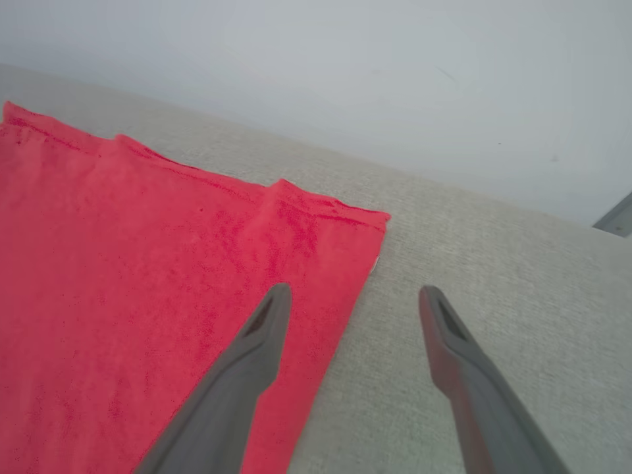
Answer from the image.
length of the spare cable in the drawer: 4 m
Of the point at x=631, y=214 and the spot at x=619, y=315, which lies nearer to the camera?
Looking at the point at x=631, y=214 and the spot at x=619, y=315, the camera sits closer to the spot at x=619, y=315.

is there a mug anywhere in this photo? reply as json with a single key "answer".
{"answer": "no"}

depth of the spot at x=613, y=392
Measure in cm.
From the viewpoint of this photo, the spot at x=613, y=392 is 17.6 cm away.

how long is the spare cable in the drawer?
the spare cable in the drawer is 4 m long.

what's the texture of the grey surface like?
fine, speckled and grainy

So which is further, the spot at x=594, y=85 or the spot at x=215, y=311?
Seen from the camera, of the spot at x=594, y=85 and the spot at x=215, y=311 the further one is the spot at x=594, y=85.

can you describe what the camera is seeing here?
a bright red piece of fabric is spread out on a pale grey surface, with a few wrinkles along its far edge. two dark gripper fingers reach in from the bottom of the view, and there's a plain whitish area behind the surface.

